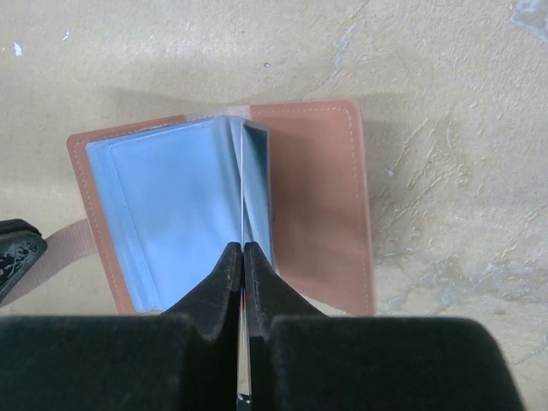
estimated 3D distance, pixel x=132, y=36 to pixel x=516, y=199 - 20.6 centimeters
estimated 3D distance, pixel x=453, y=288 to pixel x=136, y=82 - 20.2 centimeters
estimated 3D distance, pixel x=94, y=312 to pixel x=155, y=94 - 17.7 centimeters
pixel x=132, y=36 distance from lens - 19.1 centimeters
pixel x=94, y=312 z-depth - 27.4 centimeters
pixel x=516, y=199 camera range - 17.8 centimeters
